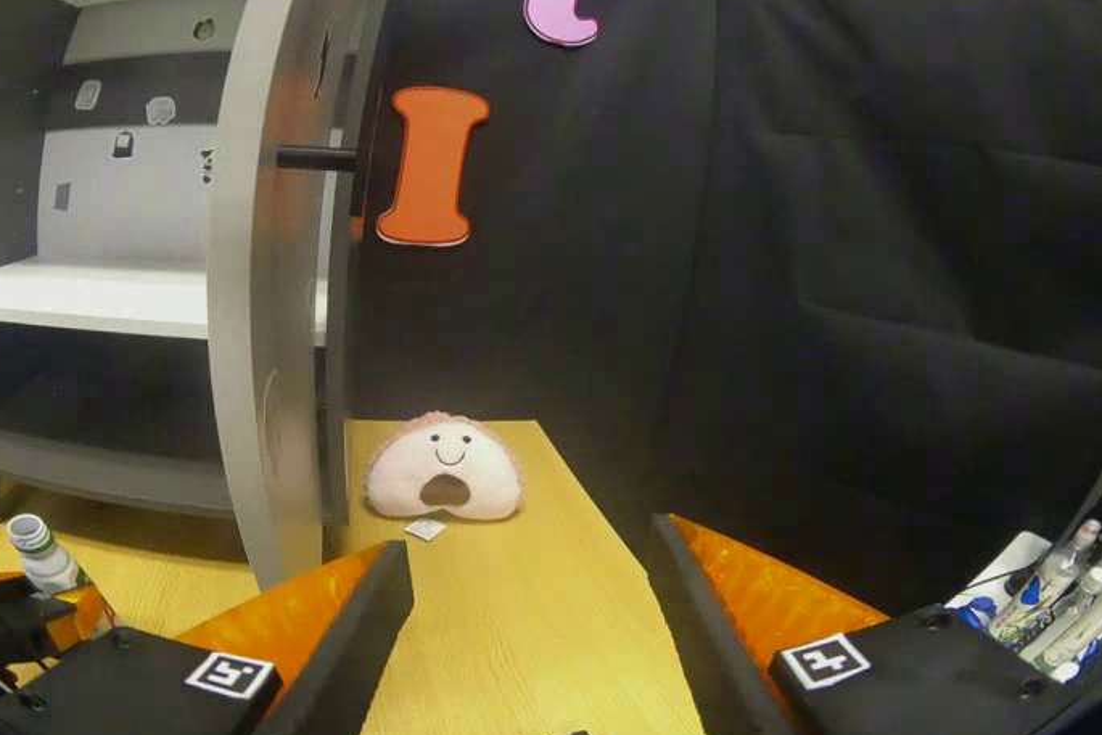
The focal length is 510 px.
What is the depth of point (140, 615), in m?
0.354
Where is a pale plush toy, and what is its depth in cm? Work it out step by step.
Location: (446, 473)
Edges: (371, 463), (519, 468)
Apparent size = √((519 − 371)² + (468 − 463)²) = 148 px
Physical size ≈ 20.3 cm
Depth = focal length × physical size / apparent size = 510 × 20.3 / 148 = 70.0 cm
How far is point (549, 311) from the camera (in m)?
1.018
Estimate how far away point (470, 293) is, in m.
0.962
